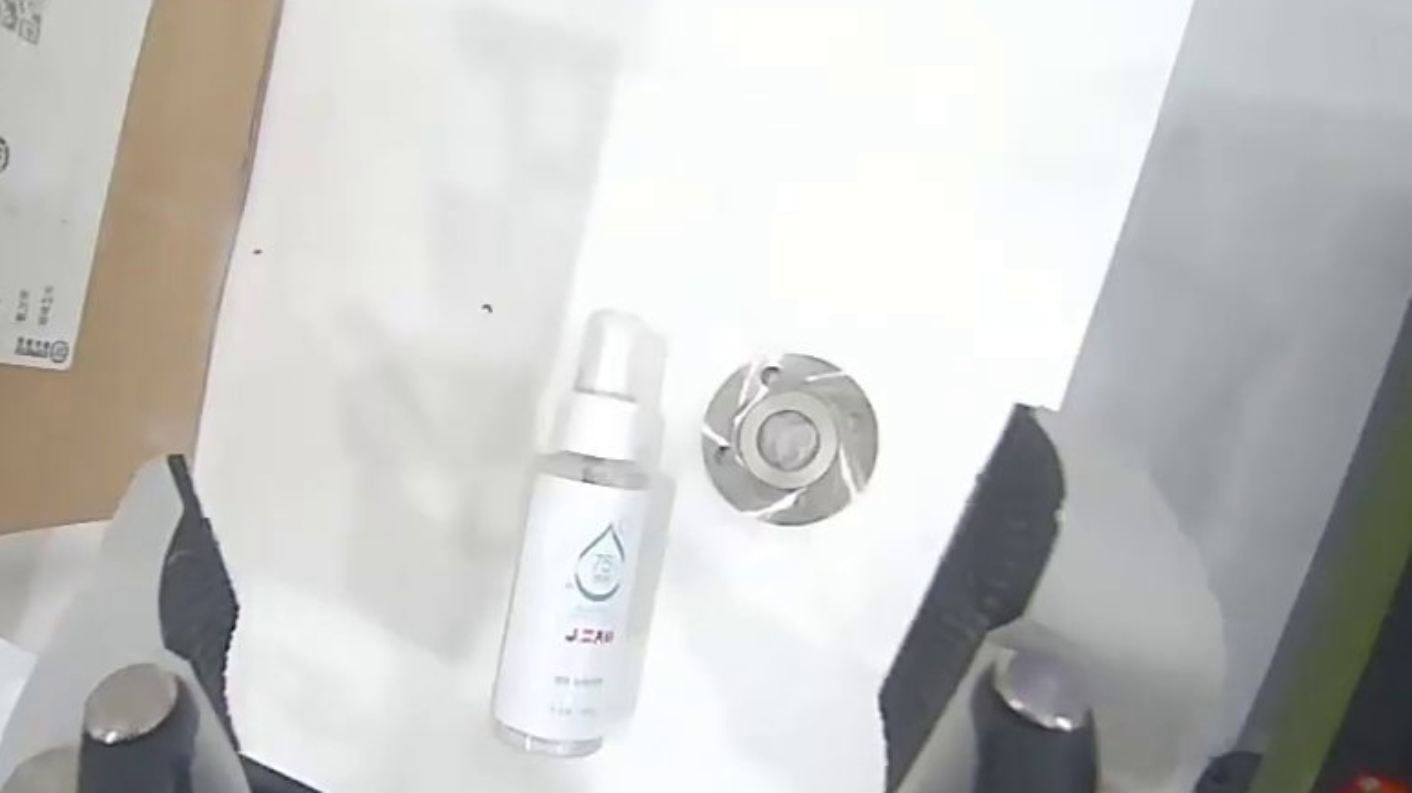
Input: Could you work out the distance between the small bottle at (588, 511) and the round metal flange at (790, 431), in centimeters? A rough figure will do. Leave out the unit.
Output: 7
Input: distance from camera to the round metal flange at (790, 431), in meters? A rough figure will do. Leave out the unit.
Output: 0.29
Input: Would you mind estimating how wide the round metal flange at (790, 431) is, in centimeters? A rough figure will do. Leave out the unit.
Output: 6
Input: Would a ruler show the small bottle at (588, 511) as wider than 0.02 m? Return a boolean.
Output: true
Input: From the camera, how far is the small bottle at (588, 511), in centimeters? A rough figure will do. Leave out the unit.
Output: 27
